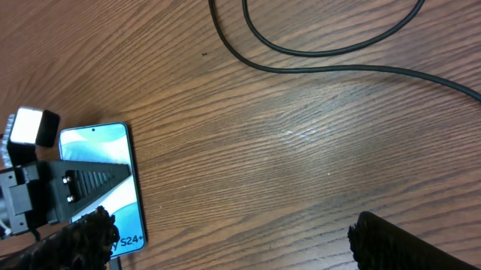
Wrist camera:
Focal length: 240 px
* **sideways move to the phone at 98,143 (cm; use signs: + is right):** -17
* **fingertip plane to the phone at 98,143 (cm):** 19
